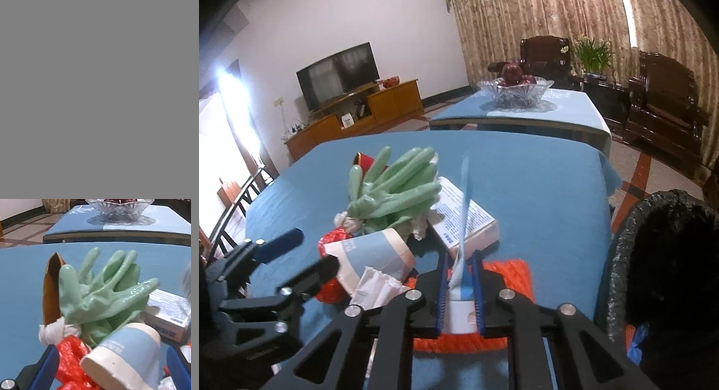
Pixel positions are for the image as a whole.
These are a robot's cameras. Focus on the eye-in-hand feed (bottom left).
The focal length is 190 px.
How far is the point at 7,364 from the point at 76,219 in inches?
27.12

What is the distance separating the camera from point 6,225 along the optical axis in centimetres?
304.8

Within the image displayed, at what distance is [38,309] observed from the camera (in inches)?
11.70

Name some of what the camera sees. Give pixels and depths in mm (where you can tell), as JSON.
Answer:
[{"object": "brown wrapper", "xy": [52, 290], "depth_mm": 213}, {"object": "white box", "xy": [169, 315], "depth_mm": 217}, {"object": "glass fruit bowl", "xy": [120, 206]}]

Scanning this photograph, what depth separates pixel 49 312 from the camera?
0.21 meters

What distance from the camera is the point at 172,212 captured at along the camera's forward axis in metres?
0.84

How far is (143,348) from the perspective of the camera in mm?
161

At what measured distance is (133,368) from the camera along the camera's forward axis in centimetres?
14.4

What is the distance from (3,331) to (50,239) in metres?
0.45

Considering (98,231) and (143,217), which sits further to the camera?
(143,217)

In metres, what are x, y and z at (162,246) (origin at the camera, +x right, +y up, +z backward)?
(0.175, 0.127, -0.467)

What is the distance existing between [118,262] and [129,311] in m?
0.06

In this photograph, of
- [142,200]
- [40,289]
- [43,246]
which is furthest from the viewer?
[142,200]

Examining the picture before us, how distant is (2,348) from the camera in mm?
235

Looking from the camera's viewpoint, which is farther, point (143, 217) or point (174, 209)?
point (174, 209)

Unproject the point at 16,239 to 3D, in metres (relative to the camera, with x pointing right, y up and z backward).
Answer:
(-1.097, 0.757, -2.362)

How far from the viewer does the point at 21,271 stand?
16.26 inches

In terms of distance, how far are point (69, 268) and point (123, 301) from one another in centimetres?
6.7
